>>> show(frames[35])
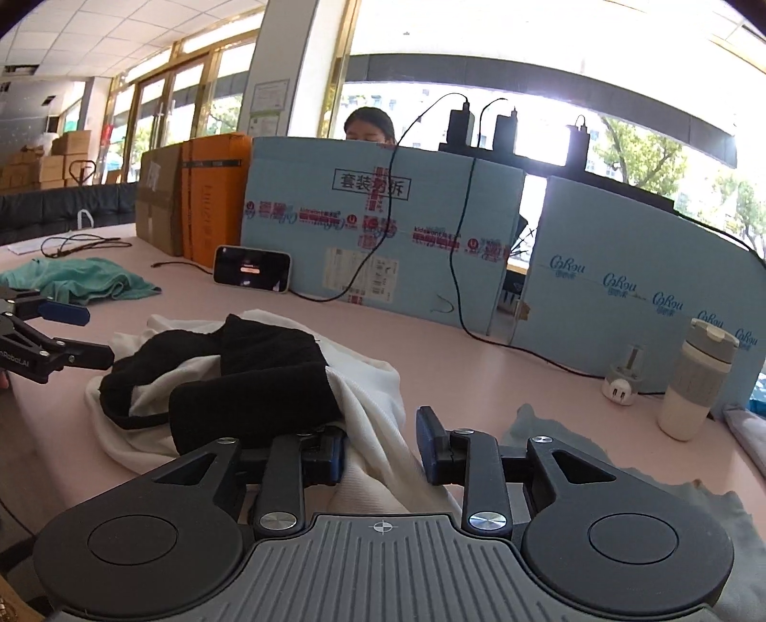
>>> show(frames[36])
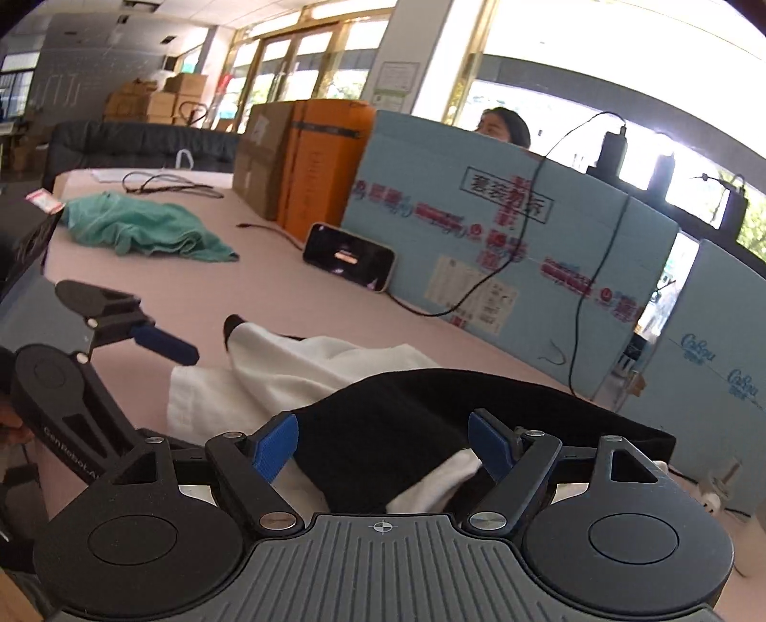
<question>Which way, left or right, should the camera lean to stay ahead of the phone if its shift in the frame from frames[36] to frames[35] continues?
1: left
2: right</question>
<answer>1</answer>
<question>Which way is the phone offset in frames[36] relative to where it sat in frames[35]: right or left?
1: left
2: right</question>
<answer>2</answer>
